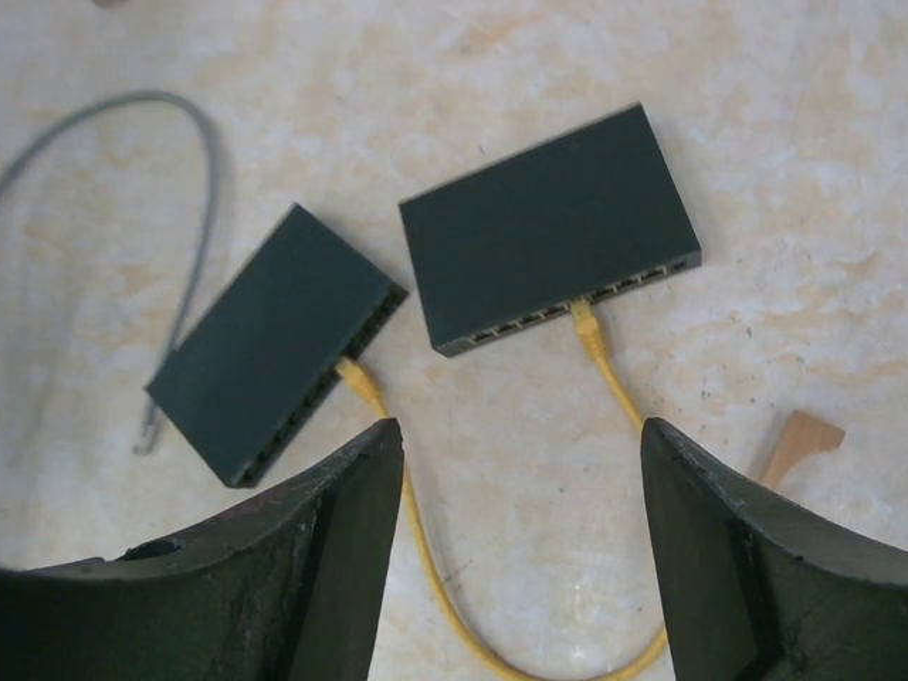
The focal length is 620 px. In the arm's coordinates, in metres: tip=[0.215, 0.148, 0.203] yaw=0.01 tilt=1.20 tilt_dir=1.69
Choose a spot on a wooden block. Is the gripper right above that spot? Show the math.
Wooden block: at (810, 436)
Where the gripper would land: (627, 490)
Gap right in the image ≈ 0.091 m
Gap up in the image ≈ 0.021 m
Image right, in the arm's axes = (cos(yaw), sin(yaw)) = (cos(0.01), sin(0.01)) = (1.000, 0.010)
Image up, in the arm's axes = (-sin(yaw), cos(yaw)) = (-0.010, 1.000)
Move = gap right * image right + gap up * image up = 0.091 * (1.000, 0.010) + 0.021 * (-0.010, 1.000) = (0.091, 0.022) m
New position = tip + move = (0.215, 0.148) + (0.091, 0.022) = (0.306, 0.170) m
Length of the move = sqrt(0.091^2 + 0.022^2) = 0.094 m
Lined up (within 0.02 m)? 0.094 >= 0.02, so no
